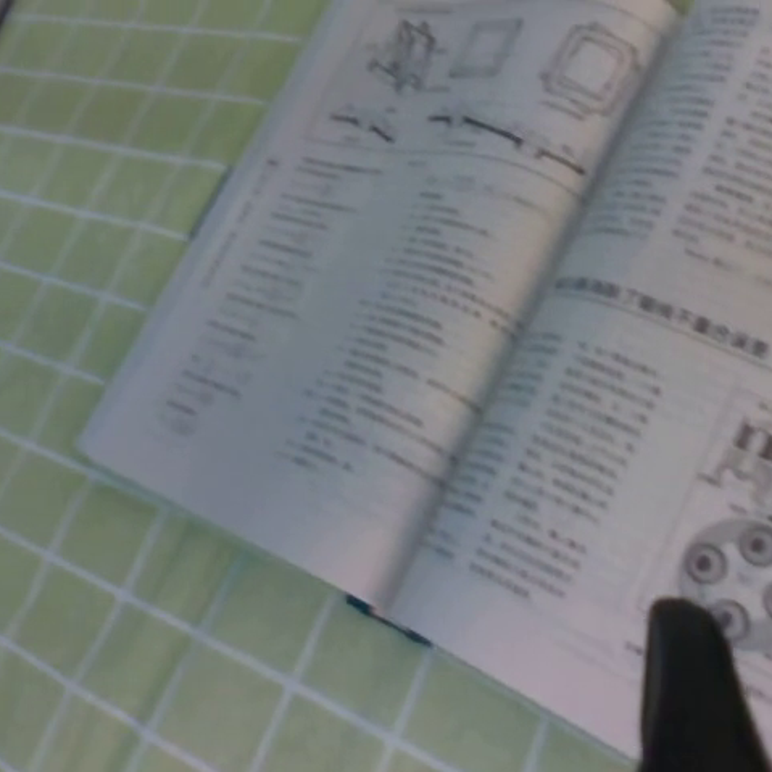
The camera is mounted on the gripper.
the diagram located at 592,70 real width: 3.3 centimeters.
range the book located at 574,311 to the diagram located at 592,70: 11.4 centimeters.
